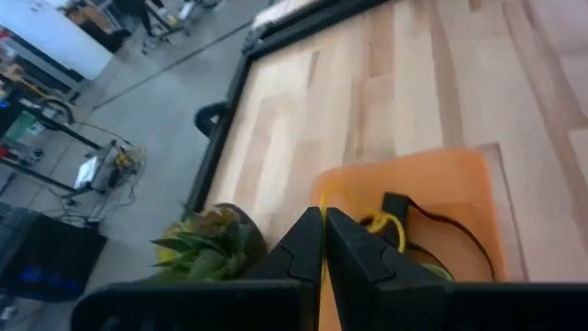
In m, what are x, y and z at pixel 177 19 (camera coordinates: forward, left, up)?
(3.648, 1.469, 1.834)

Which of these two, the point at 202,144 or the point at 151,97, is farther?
the point at 151,97

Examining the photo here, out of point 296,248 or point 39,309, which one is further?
point 39,309

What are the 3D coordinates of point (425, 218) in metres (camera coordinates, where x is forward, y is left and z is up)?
(0.247, -0.108, -0.042)

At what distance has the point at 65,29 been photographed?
420.1cm

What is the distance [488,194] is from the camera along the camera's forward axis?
0.680 feet

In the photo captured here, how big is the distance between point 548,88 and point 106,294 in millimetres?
330

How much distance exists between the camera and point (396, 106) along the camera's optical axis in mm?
330

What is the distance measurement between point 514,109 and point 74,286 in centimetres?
266.0

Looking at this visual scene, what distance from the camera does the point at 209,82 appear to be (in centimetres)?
268.4

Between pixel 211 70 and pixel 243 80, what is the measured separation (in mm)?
2455

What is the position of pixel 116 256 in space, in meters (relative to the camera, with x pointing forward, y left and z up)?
(2.087, 1.276, -0.627)

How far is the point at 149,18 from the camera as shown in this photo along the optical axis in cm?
377.9

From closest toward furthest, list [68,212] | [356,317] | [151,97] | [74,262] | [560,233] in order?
[356,317]
[560,233]
[74,262]
[68,212]
[151,97]

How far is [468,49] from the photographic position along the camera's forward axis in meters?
0.315

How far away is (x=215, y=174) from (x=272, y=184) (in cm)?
12.1

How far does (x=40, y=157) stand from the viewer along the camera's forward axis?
411.2 cm

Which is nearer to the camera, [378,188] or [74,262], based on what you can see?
[378,188]

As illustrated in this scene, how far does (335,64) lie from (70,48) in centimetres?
536.0

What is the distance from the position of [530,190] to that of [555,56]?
133 millimetres

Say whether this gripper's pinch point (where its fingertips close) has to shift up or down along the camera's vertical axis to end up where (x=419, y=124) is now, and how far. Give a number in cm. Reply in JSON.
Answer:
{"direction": "up", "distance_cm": 6.4}

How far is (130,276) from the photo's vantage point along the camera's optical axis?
1.888 metres

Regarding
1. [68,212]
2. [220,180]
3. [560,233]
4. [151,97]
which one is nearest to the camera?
[560,233]

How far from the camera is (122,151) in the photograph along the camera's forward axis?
9.437 feet

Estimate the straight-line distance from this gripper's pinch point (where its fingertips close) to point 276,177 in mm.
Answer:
272

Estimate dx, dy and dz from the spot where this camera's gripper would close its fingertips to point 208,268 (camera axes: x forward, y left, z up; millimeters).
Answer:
(117, 78, -58)

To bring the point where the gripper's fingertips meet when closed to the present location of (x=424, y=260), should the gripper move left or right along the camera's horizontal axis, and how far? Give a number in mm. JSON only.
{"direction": "right", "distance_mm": 89}
